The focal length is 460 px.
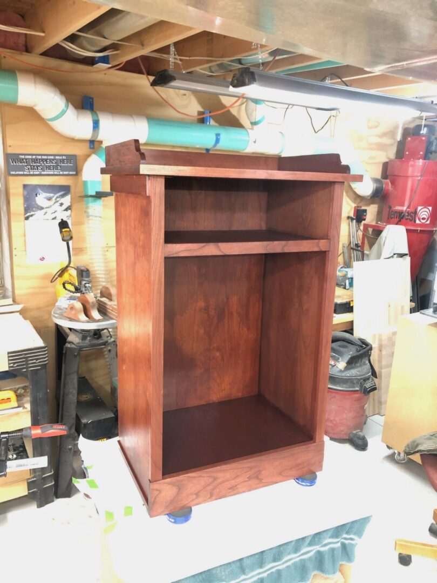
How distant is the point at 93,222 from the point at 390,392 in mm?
2022

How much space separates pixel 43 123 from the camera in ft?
8.12

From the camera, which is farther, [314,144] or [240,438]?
[314,144]

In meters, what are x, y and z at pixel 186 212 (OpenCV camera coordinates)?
(-0.08, -0.21, 1.19)

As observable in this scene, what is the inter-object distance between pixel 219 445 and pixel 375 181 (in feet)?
11.2

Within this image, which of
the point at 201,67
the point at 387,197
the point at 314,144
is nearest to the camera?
the point at 201,67

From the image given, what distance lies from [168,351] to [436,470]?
3.73 feet

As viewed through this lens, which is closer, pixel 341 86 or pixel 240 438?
pixel 240 438

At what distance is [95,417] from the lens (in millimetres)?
2342

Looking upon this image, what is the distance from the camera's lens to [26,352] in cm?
203

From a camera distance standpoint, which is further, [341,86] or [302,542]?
[341,86]

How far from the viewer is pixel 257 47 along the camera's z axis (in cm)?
218

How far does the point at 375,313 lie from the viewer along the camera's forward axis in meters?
3.28

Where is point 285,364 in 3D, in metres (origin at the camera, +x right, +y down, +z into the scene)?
(0.18, 0.20, 1.26)

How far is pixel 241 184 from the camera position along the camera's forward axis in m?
1.25

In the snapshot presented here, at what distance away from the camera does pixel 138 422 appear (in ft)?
3.50

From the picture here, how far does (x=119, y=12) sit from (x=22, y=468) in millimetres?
1946

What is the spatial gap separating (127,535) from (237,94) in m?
2.16

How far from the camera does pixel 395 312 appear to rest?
3398 mm

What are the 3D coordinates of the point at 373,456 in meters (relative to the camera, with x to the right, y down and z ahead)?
(0.95, 1.01, 2.81)

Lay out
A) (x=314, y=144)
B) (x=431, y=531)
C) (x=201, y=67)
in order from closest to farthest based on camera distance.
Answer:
(x=431, y=531) → (x=201, y=67) → (x=314, y=144)

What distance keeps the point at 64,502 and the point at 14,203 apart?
1601mm

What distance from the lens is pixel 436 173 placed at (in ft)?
12.8
